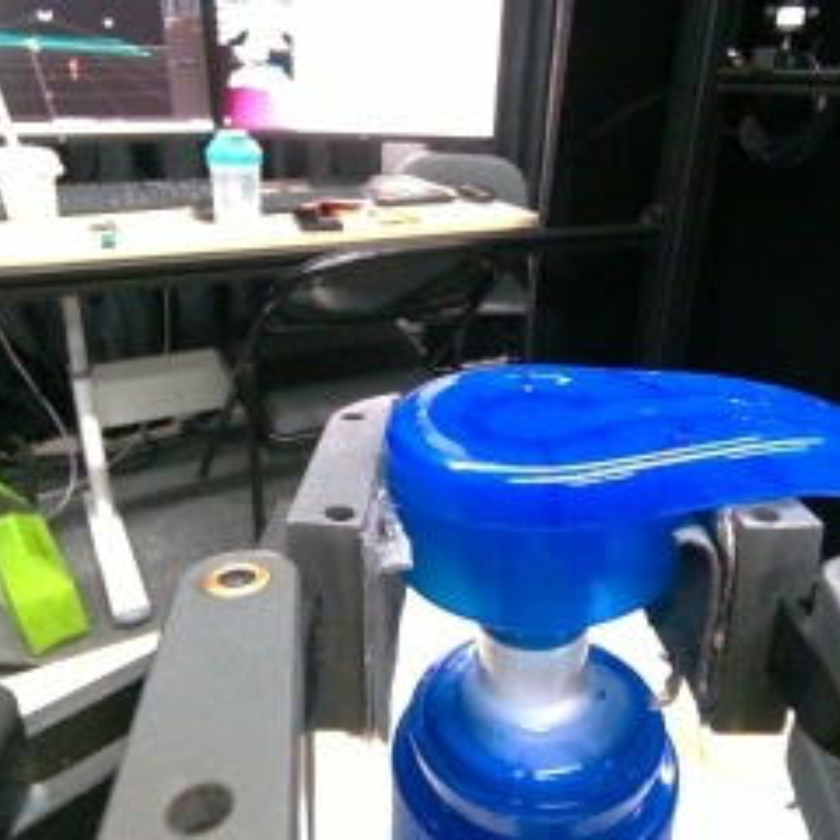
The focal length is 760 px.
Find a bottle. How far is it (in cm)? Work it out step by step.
Location: (232, 152)
Edge pixels: (234, 131), (234, 222)
Size in pixels = 222 − 131 = 91 px
Physical size ≈ 14.6 cm
Depth = focal length × physical size ÷ size in pixels = 760 × 14.6 ÷ 91 = 121.9 cm
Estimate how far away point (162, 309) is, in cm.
195.9
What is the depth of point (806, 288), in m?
1.339
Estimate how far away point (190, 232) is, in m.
1.260
